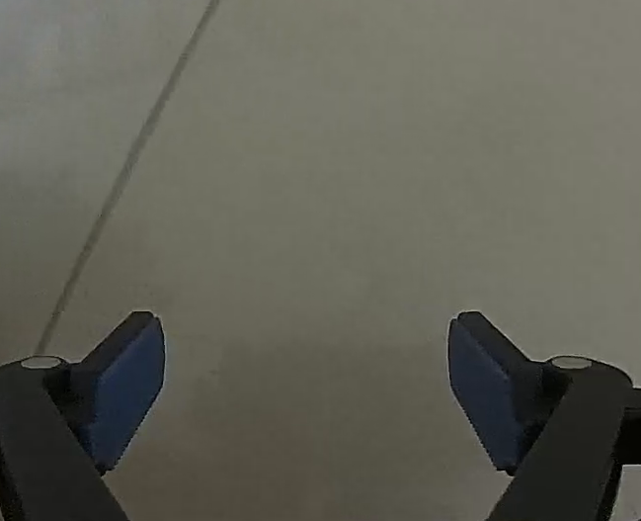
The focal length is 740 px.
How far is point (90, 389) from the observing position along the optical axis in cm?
9.9

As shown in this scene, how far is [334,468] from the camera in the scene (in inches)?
7.86

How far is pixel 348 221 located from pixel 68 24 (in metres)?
0.115

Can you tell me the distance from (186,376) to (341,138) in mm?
82

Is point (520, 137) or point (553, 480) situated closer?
point (553, 480)

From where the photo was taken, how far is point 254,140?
0.216 meters

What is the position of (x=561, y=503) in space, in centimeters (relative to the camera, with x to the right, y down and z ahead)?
(2.2, 2.3, 6.4)

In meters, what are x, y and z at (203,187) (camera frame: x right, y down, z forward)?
(-0.034, -0.021, 0.215)

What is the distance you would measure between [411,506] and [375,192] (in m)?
0.089

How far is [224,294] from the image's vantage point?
0.210 meters

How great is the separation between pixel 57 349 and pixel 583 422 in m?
0.170

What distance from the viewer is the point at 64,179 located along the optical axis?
22.0 centimetres

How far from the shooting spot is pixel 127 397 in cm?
11.2

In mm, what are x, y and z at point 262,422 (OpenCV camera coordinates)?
(-16, 45, 203)

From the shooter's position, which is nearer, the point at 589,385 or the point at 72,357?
the point at 589,385

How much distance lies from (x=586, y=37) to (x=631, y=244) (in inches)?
2.57

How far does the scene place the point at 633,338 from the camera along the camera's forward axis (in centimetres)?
19.6

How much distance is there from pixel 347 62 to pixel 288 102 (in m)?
0.021

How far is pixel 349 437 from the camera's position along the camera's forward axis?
201mm

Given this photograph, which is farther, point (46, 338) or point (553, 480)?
point (46, 338)

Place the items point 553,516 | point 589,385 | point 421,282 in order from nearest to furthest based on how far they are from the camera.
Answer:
1. point 553,516
2. point 589,385
3. point 421,282

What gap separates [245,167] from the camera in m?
0.215

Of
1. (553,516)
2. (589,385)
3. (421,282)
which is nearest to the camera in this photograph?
(553,516)
